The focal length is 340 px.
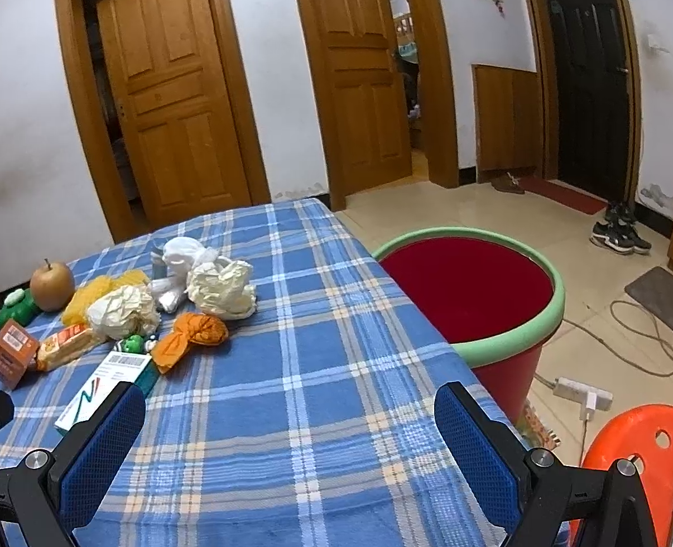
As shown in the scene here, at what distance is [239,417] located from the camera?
20.4cm

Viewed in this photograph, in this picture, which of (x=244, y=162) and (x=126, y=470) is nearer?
(x=126, y=470)

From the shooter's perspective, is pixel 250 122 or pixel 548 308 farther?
pixel 250 122

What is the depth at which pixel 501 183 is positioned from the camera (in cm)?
223.1

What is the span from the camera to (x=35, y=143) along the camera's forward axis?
128.2 cm

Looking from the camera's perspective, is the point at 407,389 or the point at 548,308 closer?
the point at 407,389

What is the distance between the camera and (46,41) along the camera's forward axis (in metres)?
1.036

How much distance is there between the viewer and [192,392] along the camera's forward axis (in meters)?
0.224

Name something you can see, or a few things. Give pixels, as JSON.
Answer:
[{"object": "power strip", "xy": [585, 394]}]

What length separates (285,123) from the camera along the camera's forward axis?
5.863ft

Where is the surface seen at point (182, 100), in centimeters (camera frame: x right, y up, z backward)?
(-90.7, 107.7, -177.3)

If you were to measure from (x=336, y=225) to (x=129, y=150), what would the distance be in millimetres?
2123

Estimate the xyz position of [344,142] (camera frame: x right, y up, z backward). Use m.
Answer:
(0.070, 0.882, -2.218)

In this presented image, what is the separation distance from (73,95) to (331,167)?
1583 mm

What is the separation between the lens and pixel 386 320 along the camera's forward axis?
27.9cm

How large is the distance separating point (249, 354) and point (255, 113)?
5.774 ft

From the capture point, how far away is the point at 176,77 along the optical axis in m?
1.694

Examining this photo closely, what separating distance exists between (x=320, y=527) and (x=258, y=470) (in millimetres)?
51
